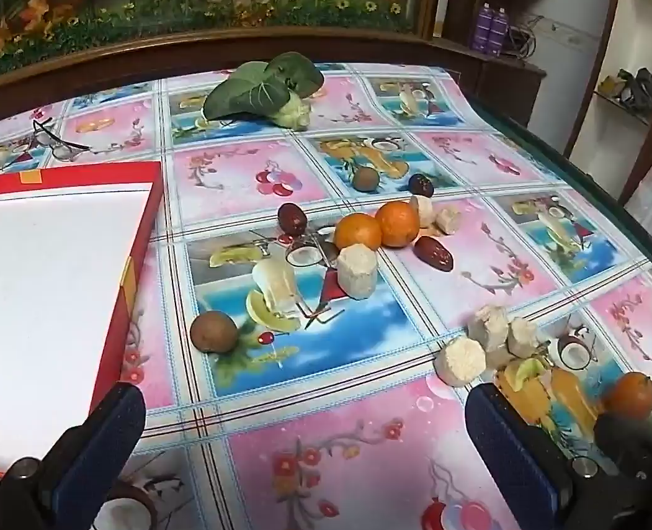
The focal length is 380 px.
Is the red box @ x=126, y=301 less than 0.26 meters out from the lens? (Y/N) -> Y
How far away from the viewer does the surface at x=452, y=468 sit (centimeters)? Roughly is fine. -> From the lens, the surface at x=452, y=468 is about 16 centimeters away.
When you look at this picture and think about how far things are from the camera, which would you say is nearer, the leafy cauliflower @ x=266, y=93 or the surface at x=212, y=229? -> Comparing how far the leafy cauliflower @ x=266, y=93 and the surface at x=212, y=229 are from the camera, the nearer is the surface at x=212, y=229.
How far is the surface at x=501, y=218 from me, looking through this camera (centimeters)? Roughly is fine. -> Looking through the camera, the surface at x=501, y=218 is about 32 centimeters away.
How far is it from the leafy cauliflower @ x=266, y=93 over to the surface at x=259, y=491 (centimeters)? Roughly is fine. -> The distance of the leafy cauliflower @ x=266, y=93 from the surface at x=259, y=491 is about 37 centimeters.
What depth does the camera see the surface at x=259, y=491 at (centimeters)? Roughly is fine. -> Along the camera's viewing axis, the surface at x=259, y=491 is 14 centimeters out.
